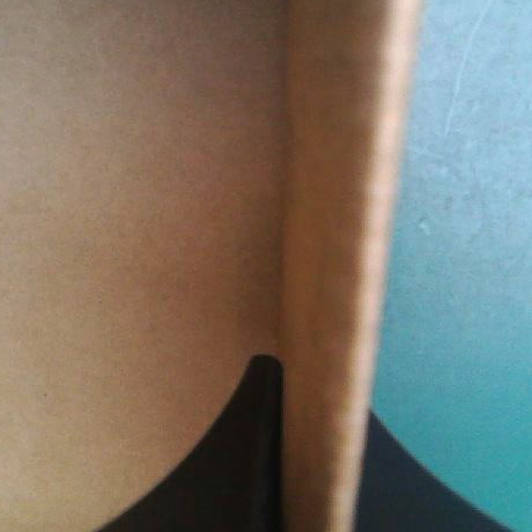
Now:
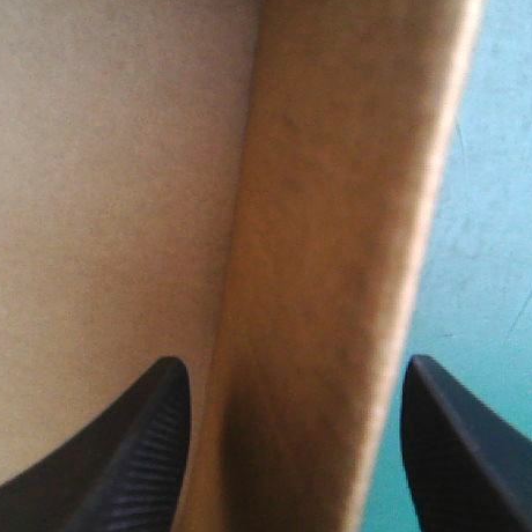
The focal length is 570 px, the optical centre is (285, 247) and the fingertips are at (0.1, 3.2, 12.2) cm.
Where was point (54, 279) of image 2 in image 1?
[113, 290]
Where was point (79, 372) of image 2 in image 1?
[146, 380]
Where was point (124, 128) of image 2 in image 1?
[163, 134]
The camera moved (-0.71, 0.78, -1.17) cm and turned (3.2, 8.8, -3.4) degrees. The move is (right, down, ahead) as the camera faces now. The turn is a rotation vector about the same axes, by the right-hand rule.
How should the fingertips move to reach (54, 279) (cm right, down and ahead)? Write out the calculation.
In image 1: (113, 290)
Lens distortion: small
With the camera's turn undone = (113, 290) rotated by (-3.2, -8.8, 3.4) degrees = (7, 312)
Disparity in x = 7 - 54 = -47 px
Pixels from centre = 7 - 285 = -278 px
Depth = (focal length × move right - pixels from centre × move ahead) / disparity = (570 × (-0.71) - (-278) × (-1.17)) / (-47) = (-404.7 - 325.26) / (-47) = -729.96 / (-47) = 15.5 cm
Right of the camera = (x - centre x) × depth / focal length = (54 - 285) × 15.5 / 570 = -6.3 cm
Down from the camera = (y - centre y) × depth / focal length = (279 - 247) × 15.5 / 570 = 0.9 cm
Offset = (right, down, depth) - fingertips = (-6.3, 0.9, 15.5) - (0.1, 3.2, 12.2) = (-6.4, -2.3, 3.3) cm
Would closing now pinch that exact spot? no
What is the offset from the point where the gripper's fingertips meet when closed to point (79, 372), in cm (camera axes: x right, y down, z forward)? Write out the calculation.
In image 1: (146, 380)
Lens distortion: small
With the camera's turn undone = (146, 380) rotated by (-3.2, -8.8, 3.4) degrees = (37, 410)
Disparity in x = 37 - 79 = -42 px
Pixels from centre = 37 - 285 = -248 px
Depth = (focal length × move right - pixels from centre × move ahead) / disparity = (570 × (-0.71) - (-248) × (-1.17)) / (-42) = (-404.7 - 290.16) / (-42) = -694.86 / (-42) = 16.5 cm
Right of the camera = (x - centre x) × depth / focal length = (79 - 285) × 16.5 / 570 = -6.0 cm
Down from the camera = (y - centre y) × depth / focal length = (372 - 247) × 16.5 / 570 = 3.6 cm
Offset = (right, down, depth) - fingertips = (-6.0, 3.6, 16.5) - (0.1, 3.2, 12.2) = (-6.1, 0.4, 4.3) cm
Would closing now pinch that exact spot? no
